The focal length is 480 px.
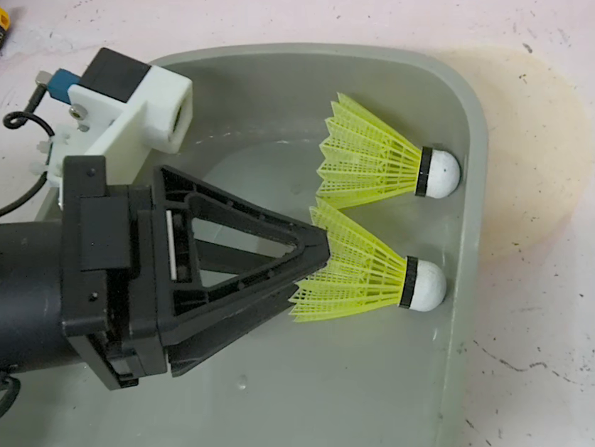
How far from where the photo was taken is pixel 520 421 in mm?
217

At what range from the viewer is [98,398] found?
1.039ft

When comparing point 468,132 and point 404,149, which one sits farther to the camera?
point 404,149

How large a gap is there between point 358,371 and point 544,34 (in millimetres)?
237

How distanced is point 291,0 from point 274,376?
0.934 ft

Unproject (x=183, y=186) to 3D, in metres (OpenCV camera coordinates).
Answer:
(-0.046, -0.014, 0.213)

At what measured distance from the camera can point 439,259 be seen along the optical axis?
0.260 m

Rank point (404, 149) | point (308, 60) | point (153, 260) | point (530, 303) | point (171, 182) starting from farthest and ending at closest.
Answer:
point (308, 60)
point (404, 149)
point (530, 303)
point (171, 182)
point (153, 260)

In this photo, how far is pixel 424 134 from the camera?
27.8cm

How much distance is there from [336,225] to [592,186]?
148 millimetres

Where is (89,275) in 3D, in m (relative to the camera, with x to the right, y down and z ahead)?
(-0.070, 0.017, 0.179)

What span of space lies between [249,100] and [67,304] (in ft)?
0.639

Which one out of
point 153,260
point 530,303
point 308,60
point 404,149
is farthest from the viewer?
point 308,60

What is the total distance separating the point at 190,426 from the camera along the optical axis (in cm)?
28.5

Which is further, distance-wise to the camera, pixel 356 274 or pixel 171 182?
pixel 356 274

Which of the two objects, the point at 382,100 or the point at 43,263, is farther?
the point at 382,100

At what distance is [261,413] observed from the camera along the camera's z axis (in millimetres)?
270

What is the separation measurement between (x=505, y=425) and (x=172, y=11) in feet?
1.366

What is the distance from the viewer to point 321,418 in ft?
0.835

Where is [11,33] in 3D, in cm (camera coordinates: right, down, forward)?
(-28.0, -17.7, 54.3)

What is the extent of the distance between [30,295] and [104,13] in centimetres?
38.3

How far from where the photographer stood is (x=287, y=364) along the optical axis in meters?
0.275

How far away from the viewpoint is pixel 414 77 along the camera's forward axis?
25.4cm
